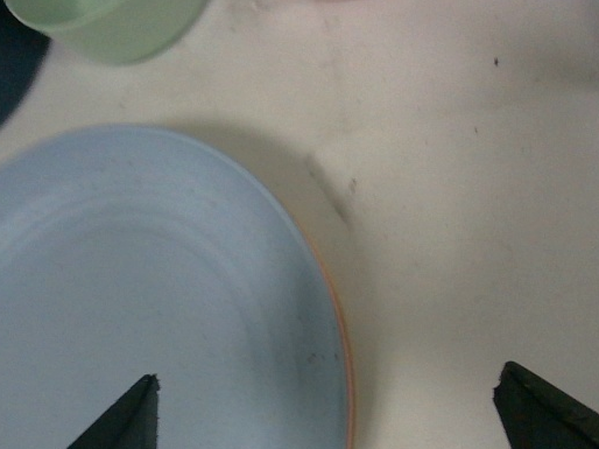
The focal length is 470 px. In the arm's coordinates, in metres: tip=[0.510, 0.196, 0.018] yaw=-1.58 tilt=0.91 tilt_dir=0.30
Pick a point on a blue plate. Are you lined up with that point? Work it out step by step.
Blue plate: at (120, 255)
Going straight down, the gripper lands at: (369, 400)
Offset right in the picture ≈ -0.113 m
Offset up in the picture ≈ 0.068 m
Picture right, in the arm's axes = (cos(yaw), sin(yaw)) = (cos(-1.58), sin(-1.58)) = (-0.009, -1.000)
Picture up, in the arm's axes = (-sin(yaw), cos(yaw)) = (1.000, -0.009)
Move = offset right × picture right + offset up × picture up = -0.113 × (-0.009, -1.000) + 0.068 × (1.000, -0.009) = (0.069, 0.112) m
Target = tip + move = (0.510, 0.196) + (0.069, 0.112) = (0.579, 0.308) m
Distance to move = √(0.069² + 0.112²) = 0.132 m
Lined up (within 0.02 m)? 0.132 ≥ 0.02, so no
